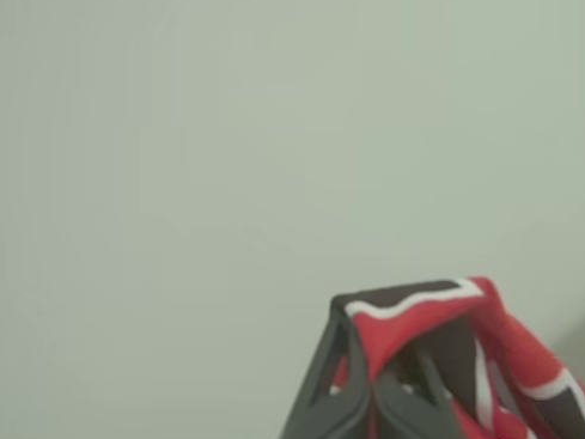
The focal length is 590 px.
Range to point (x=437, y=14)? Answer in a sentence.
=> The image puts point (x=437, y=14) at a depth of 65.4 centimetres.
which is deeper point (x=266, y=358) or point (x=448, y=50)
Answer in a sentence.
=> Comparing point (x=448, y=50) and point (x=266, y=358), the more distant object is point (x=448, y=50).
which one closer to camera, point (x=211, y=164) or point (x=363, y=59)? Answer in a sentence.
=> The nearer to the camera, of point (x=211, y=164) and point (x=363, y=59), is point (x=211, y=164).
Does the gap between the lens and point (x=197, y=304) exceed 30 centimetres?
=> Yes
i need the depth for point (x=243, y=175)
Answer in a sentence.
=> Relative to the camera, point (x=243, y=175) sits at a depth of 53.9 centimetres.
